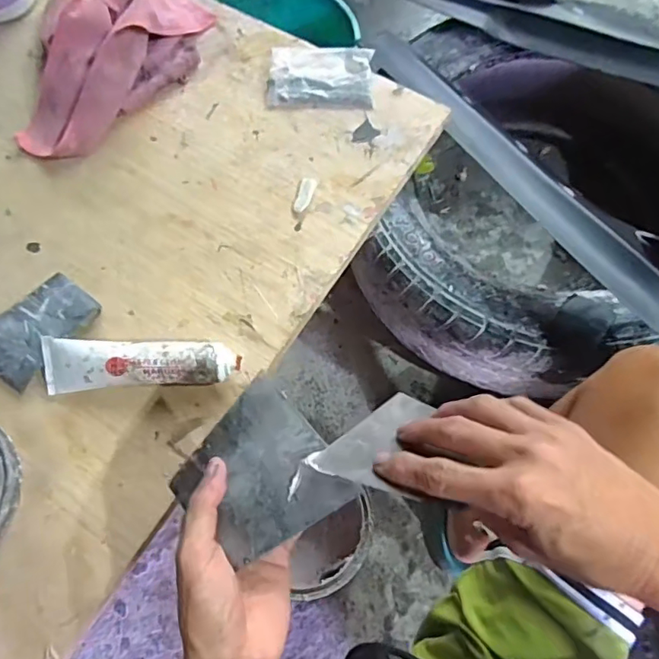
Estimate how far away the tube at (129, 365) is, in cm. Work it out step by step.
Opposite edges: (43, 365), (240, 365)
Actual span: about 17.3 cm
Span in pixels = 240 - 43 = 197 px
Focal length: about 530 px
Depth = focal length * actual span / span in pixels = 530 * 17.3 / 197 = 46.5 cm
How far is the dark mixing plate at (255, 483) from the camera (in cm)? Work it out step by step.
Opposite edges: (240, 394), (338, 510)
Actual span: about 9.9 cm
Span in pixels = sqrt((338 - 240)^2 + (510 - 394)^2) = 152 px
Depth = focal length * actual span / span in pixels = 530 * 9.9 / 152 = 34.5 cm
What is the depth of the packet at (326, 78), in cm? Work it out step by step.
Opposite edges: (268, 76), (372, 79)
Actual span: about 11.6 cm
Span in pixels = sqrt((372 - 268)^2 + (79 - 76)^2) = 104 px
Depth = focal length * actual span / span in pixels = 530 * 11.6 / 104 = 59.1 cm
